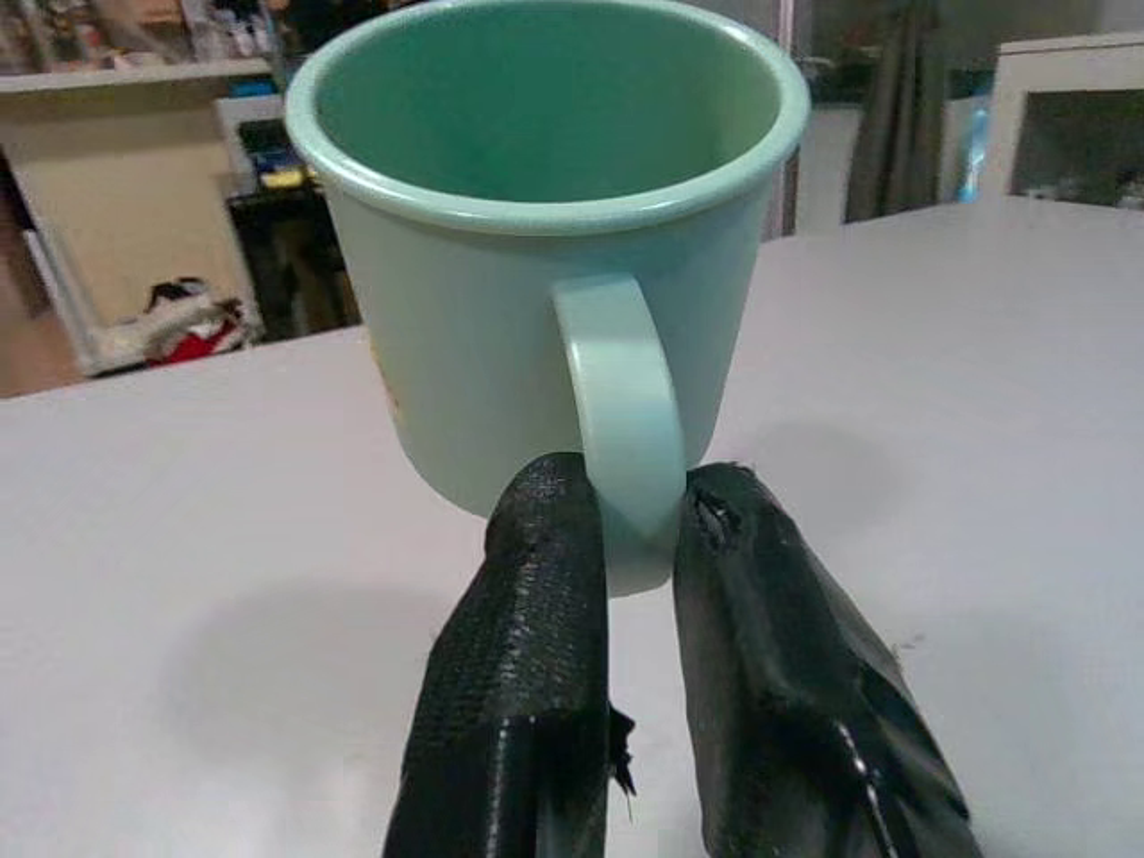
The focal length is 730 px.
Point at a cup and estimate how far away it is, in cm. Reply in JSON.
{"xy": [546, 170], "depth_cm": 15.8}
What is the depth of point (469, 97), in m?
0.143
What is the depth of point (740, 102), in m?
0.125
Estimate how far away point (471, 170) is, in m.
0.154
